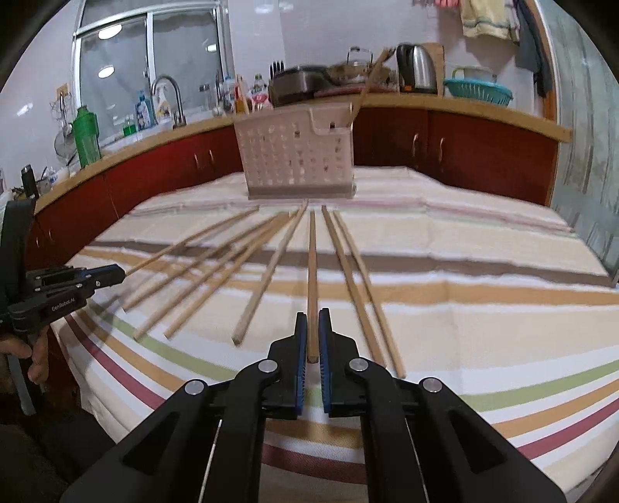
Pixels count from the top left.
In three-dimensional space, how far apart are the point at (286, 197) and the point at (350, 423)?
~332 millimetres

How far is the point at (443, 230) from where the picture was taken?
~245 millimetres

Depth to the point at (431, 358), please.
~127 millimetres

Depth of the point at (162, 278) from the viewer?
~230 millimetres

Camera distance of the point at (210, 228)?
~316 millimetres

